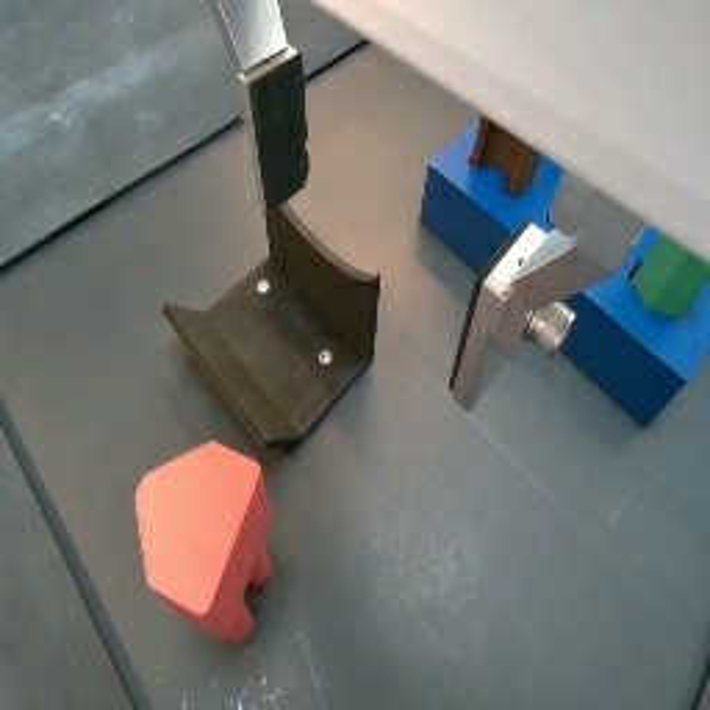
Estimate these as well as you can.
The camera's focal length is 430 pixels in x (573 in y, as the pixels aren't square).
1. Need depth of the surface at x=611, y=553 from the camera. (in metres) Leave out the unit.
0.280
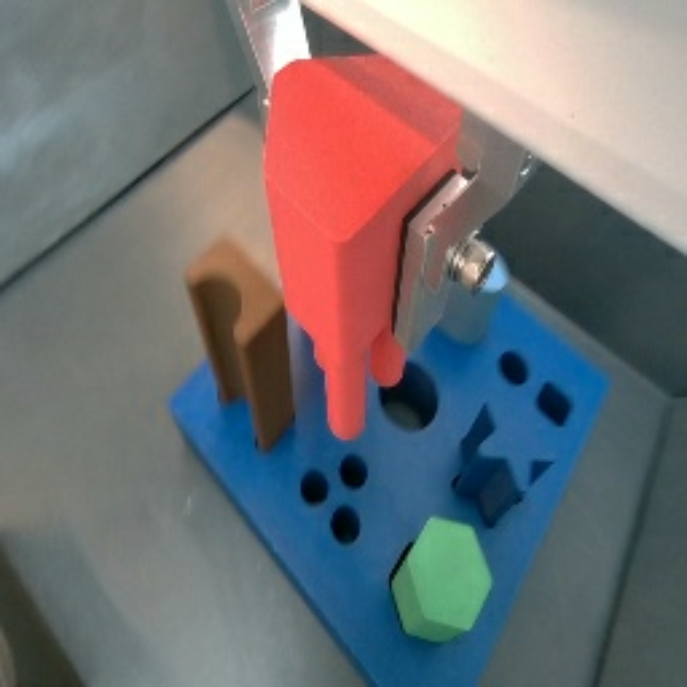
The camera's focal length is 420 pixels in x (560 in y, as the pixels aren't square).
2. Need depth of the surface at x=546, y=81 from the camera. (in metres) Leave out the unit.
0.063
